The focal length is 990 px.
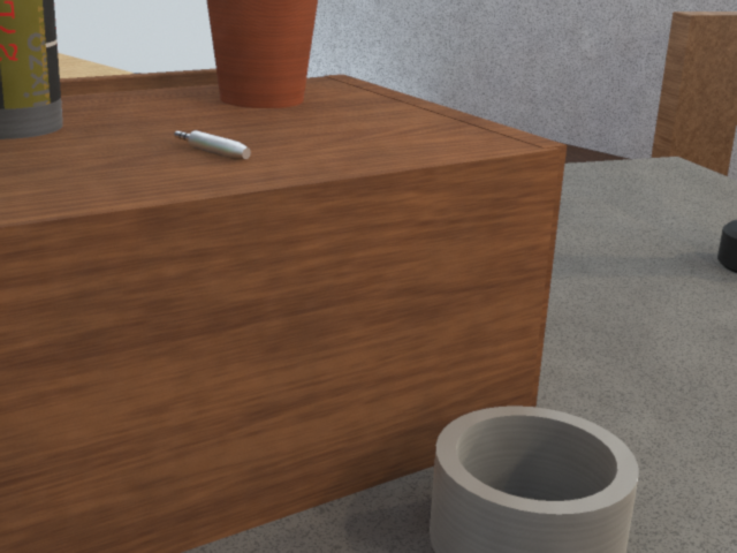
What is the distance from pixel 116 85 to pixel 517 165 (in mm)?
371

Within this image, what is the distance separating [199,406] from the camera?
445 mm

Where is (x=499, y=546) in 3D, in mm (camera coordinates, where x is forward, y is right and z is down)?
(438, 58, 120)

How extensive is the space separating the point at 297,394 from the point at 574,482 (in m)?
0.15

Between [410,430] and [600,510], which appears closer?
[600,510]

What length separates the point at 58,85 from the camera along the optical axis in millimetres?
508

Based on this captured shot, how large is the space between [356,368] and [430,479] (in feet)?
0.28

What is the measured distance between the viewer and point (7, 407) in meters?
0.39

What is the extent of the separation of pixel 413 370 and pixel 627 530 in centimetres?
13.1

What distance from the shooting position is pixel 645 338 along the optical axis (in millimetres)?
718

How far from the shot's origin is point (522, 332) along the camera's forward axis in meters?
0.55

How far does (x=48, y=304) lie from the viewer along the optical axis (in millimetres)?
389

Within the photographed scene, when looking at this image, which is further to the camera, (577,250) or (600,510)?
(577,250)

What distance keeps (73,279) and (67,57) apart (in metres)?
1.41

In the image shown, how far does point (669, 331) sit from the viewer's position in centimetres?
73.1

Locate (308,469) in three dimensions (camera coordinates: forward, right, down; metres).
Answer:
(0.495, -0.030, 0.096)

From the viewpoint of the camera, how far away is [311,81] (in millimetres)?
670

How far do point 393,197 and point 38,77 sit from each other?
18.7cm

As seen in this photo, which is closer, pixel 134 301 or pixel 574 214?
pixel 134 301

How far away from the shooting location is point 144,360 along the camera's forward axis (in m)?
0.42

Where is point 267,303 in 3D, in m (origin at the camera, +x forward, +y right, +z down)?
(0.448, -0.046, 0.012)

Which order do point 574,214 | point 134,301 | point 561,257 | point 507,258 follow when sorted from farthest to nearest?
point 574,214 → point 561,257 → point 507,258 → point 134,301

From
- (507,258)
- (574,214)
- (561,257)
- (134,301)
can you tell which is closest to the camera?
(134,301)
